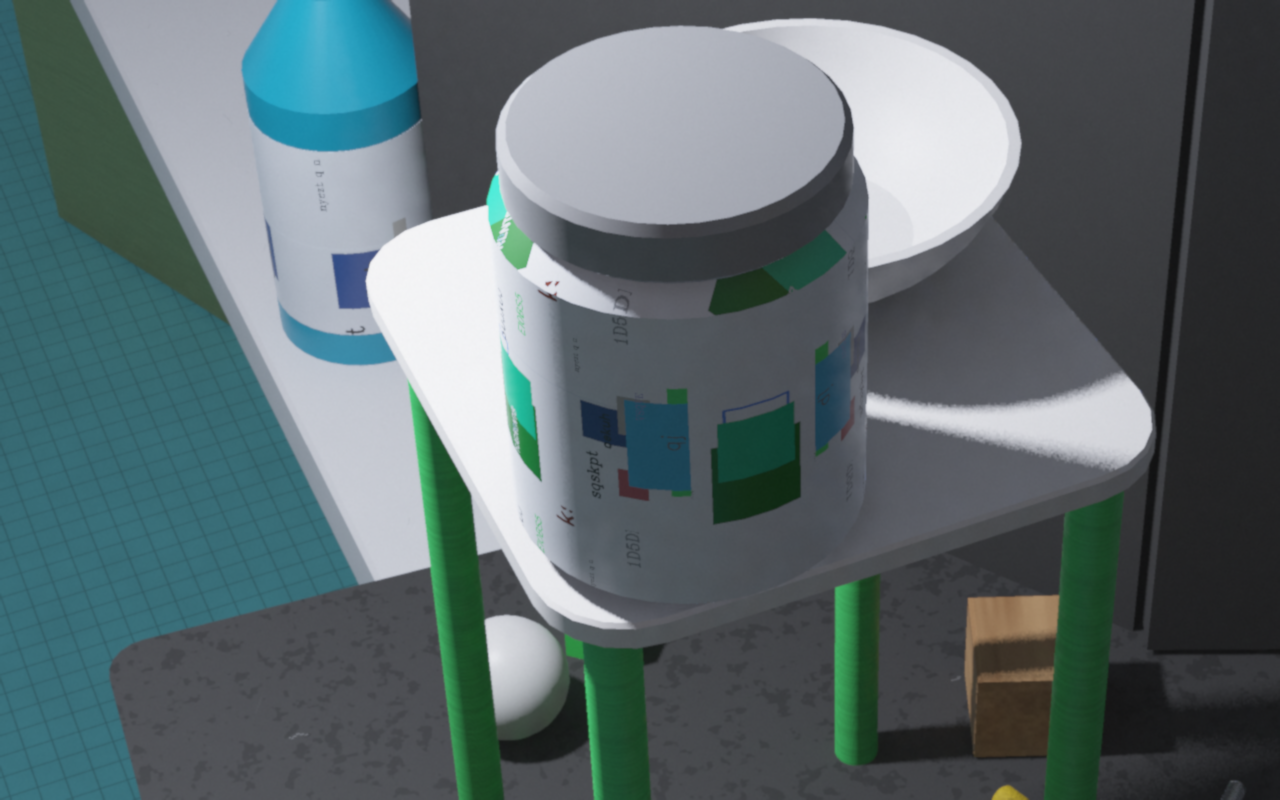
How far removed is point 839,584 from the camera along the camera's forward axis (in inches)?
25.88

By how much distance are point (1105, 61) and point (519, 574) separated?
10.78 inches

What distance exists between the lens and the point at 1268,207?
32.96 inches

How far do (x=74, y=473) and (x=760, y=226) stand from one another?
1747mm

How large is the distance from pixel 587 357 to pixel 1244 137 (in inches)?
11.62

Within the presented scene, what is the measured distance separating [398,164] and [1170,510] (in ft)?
1.002

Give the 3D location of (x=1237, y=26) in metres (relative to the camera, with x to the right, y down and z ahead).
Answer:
(0.164, -0.102, 0.797)

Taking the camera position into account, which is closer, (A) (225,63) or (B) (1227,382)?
(B) (1227,382)

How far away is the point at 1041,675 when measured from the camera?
0.904 meters

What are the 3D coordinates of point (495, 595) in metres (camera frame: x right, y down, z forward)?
(-0.049, 0.067, 0.993)

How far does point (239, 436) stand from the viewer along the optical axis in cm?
228.5

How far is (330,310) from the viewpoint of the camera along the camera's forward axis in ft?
3.527

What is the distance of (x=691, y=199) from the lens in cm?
58.1

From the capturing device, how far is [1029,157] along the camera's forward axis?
87.4cm

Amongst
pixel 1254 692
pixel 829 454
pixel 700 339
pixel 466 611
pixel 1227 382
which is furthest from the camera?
pixel 1254 692

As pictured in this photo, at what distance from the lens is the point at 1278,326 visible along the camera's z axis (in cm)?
86.6

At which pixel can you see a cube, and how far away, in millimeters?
(1010,673), 904 millimeters

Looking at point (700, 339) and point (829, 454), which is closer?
point (700, 339)

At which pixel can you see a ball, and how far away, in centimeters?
[525,676], 91.7 centimeters
